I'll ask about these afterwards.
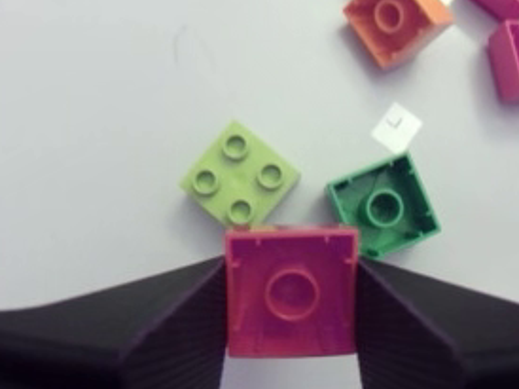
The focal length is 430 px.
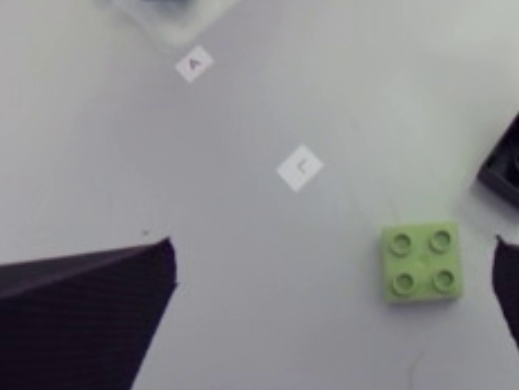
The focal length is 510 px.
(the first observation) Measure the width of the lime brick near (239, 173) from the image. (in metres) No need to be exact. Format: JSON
{"result_m": 0.03}
